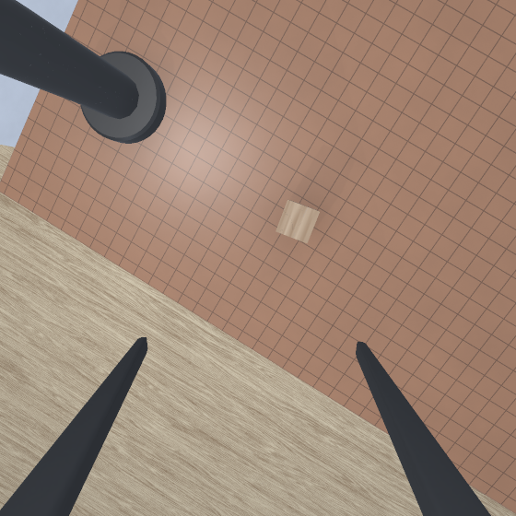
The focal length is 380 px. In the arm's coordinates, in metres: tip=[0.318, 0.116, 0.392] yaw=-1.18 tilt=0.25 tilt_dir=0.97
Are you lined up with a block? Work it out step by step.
Block: at (298, 221)
Where the gripper would land: (292, 245)
Gap right in the picture ≈ 0.007 m
Gap up in the picture ≈ 0.027 m
Picture right, in the arm's axes = (cos(yaw), sin(yaw)) = (cos(-1.18), sin(-1.18)) = (0.381, -0.925)
Picture up, in the arm's axes = (-sin(yaw), cos(yaw)) = (0.925, 0.381)
Move = gap right × picture right + gap up × picture up = 0.007 × (0.381, -0.925) + 0.027 × (0.925, 0.381) = (0.028, 0.004) m
New position = tip + move = (0.318, 0.116) + (0.028, 0.004) = (0.346, 0.120) m
Distance to move = √(0.028² + 0.004²) = 0.028 m
Lined up (within 0.02 m)? 0.028 ≥ 0.02, so no
